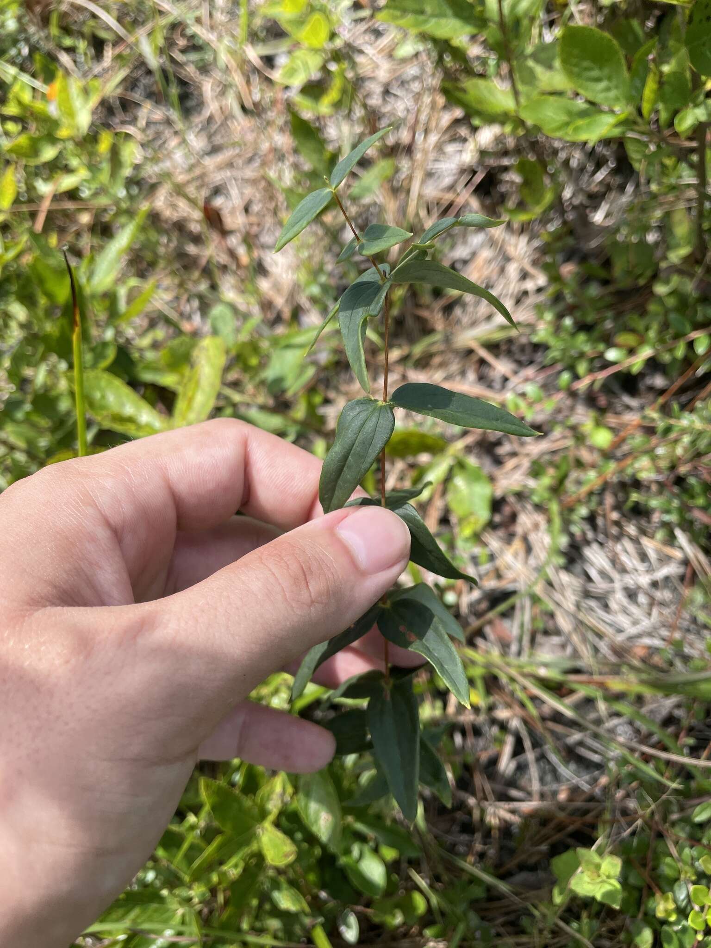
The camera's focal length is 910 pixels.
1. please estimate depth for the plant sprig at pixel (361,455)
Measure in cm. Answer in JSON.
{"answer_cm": 22.8}
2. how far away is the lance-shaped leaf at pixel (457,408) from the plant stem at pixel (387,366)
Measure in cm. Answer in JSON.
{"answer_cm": 2.4}
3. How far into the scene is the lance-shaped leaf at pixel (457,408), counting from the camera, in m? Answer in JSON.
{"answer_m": 0.228}
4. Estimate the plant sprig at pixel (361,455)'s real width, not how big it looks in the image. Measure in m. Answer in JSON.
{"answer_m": 0.057}
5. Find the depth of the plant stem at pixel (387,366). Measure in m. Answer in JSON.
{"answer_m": 0.239}
